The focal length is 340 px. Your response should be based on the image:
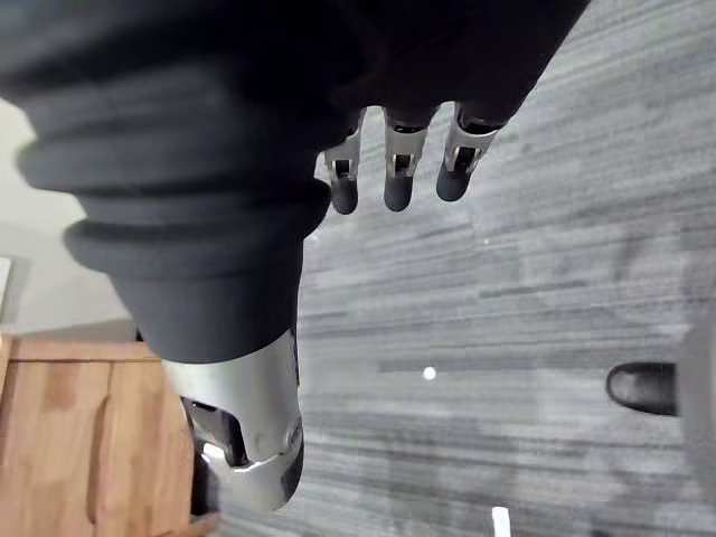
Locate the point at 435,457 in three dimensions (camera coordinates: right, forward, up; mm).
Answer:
(148, 580, -303)

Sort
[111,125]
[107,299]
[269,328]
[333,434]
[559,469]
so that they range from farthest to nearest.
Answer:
[107,299] → [333,434] → [559,469] → [269,328] → [111,125]

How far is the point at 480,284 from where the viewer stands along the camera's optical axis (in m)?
0.61

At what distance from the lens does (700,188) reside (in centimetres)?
47.7

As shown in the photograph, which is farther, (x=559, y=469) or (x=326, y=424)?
(x=326, y=424)

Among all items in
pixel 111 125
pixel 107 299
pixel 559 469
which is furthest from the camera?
pixel 107 299

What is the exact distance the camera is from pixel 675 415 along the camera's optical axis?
0.44m

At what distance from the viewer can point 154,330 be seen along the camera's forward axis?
6.0 cm

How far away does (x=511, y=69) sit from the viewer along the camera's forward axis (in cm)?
7.7

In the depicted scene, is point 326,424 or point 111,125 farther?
point 326,424

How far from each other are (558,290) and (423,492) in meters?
0.41

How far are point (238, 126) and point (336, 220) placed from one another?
780 mm

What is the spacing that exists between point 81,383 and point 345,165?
2.342ft

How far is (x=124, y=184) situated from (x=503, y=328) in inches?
23.94

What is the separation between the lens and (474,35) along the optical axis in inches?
2.50

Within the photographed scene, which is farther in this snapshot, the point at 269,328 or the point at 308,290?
the point at 308,290

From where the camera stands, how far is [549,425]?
50.9 centimetres

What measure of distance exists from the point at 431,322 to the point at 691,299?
1.207 ft

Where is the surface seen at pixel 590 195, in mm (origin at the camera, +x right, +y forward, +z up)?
(392, 550, 140)

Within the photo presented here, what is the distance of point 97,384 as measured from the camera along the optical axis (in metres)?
0.64

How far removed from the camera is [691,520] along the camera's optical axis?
0.41 metres

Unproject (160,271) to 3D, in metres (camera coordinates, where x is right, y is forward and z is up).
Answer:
(-0.030, 0.053, 0.002)

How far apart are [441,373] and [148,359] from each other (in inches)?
24.09
